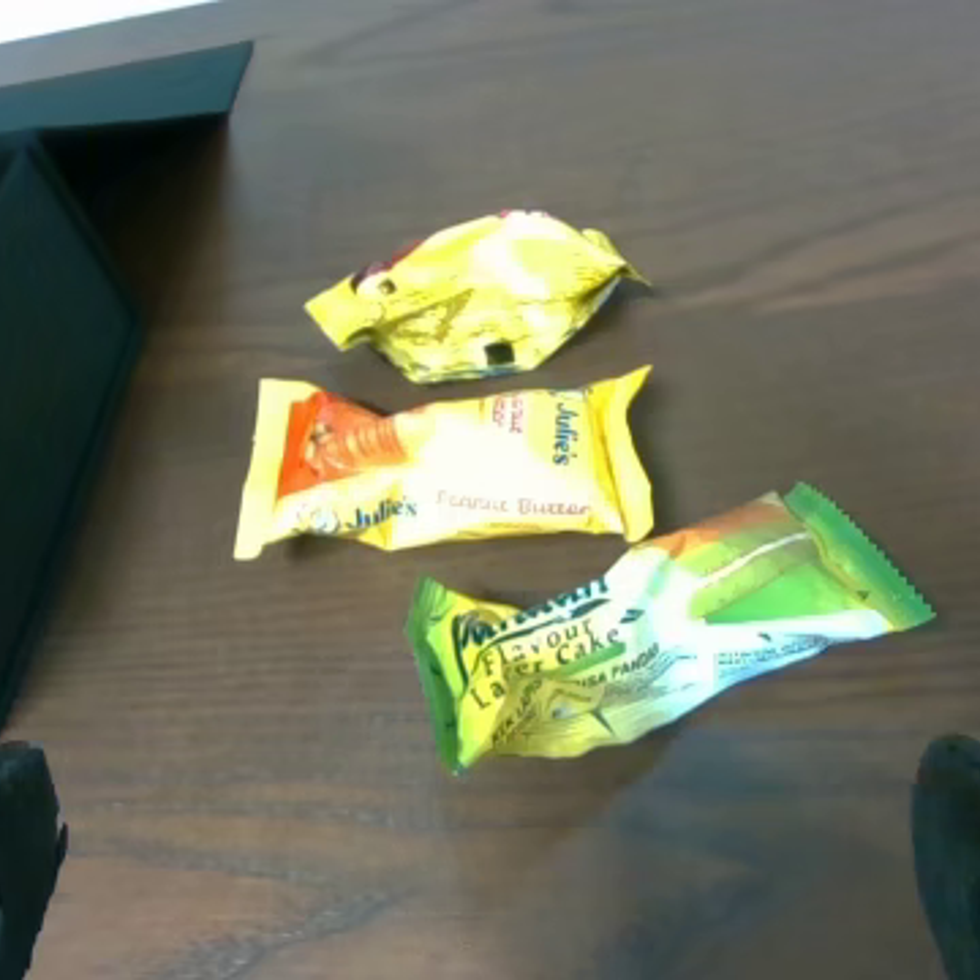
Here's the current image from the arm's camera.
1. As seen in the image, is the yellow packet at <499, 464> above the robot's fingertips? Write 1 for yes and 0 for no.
1.
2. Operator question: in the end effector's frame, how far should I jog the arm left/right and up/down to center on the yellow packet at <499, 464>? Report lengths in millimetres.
You'd move 7 millimetres to the right and 28 millimetres down.
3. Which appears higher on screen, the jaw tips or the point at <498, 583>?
In the picture, the point at <498, 583> appears higher than the jaw tips.
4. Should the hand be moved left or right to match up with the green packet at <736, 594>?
Right for the green packet at <736, 594>.
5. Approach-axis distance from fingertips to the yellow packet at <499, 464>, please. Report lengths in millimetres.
The yellow packet at <499, 464> is 160 millimetres ahead.
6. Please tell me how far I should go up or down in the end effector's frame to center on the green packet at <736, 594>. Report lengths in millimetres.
In gripper coordinates, the vertical correction needed to align with the green packet at <736, 594> is 39 millimetres down.
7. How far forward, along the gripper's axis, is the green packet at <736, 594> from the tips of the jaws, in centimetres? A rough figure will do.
11 centimetres.
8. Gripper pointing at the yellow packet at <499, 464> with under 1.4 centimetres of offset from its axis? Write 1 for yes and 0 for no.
0
